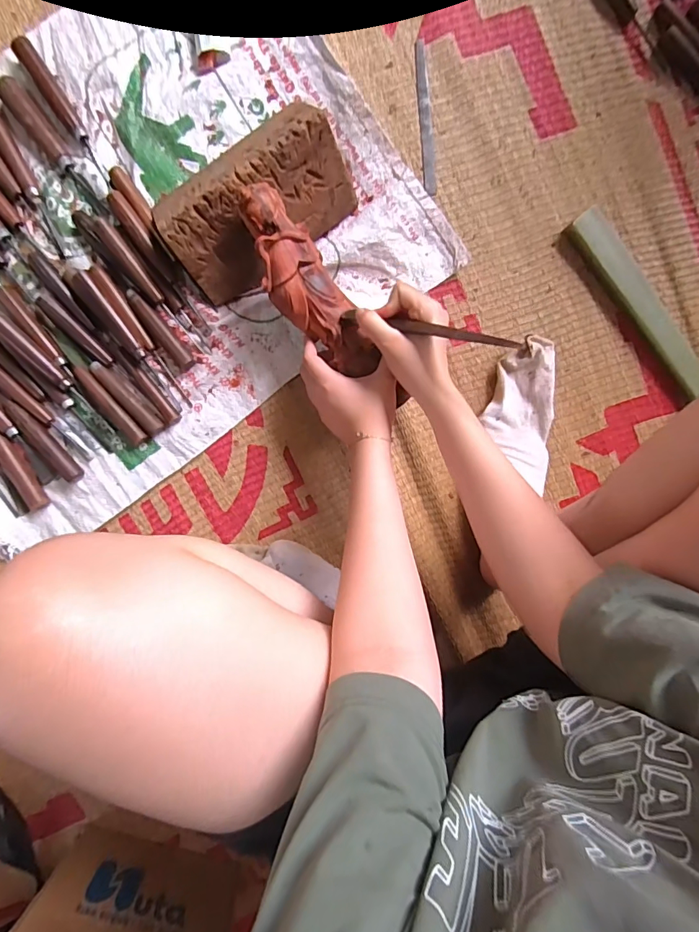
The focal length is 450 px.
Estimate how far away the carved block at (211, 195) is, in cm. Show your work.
Edges: (173, 257), (335, 138)
Real size across the line of sight ≈ 22.1 cm
Size in pixels = √((335 − 173)² + (257 − 138)²) = 201 px
Distance = focal length × real size ÷ size in pixels = 450 × 22.1 ÷ 201 = 49.5 cm
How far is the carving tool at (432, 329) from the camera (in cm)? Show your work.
Edges: (341, 317), (525, 344)
Real size across the line of sight ≈ 17.0 cm
Size in pixels = √((525 − 341)² + (344 − 317)²) = 186 px
Distance = focal length × real size ÷ size in pixels = 450 × 17.0 ÷ 186 = 41.1 cm
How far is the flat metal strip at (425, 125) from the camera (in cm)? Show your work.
Edges: (419, 36), (431, 196)
Real size across the line of sight ≈ 18.6 cm
Size in pixels = √((431 − 419)² + (196 − 36)²) = 160 px
Distance = focal length × real size ÷ size in pixels = 450 × 18.6 ÷ 160 = 52.3 cm
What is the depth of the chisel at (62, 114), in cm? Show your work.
Edges: (12, 39), (108, 182)
Real size across the line of sight ≈ 19.2 cm
Size in pixels = √((108 − 12)² + (182 − 39)²) = 172 px
Distance = focal length × real size ÷ size in pixels = 450 × 19.2 ÷ 172 = 50.2 cm
